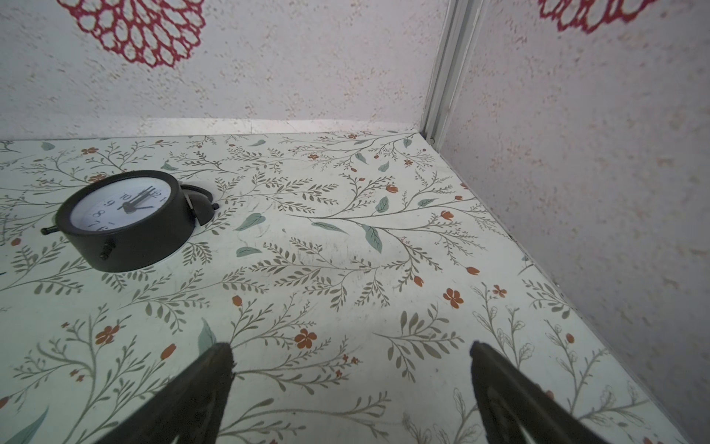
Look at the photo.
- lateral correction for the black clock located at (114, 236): left
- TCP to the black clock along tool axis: 4 in
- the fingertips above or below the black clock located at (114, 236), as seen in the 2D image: below
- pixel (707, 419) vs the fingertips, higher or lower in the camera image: lower
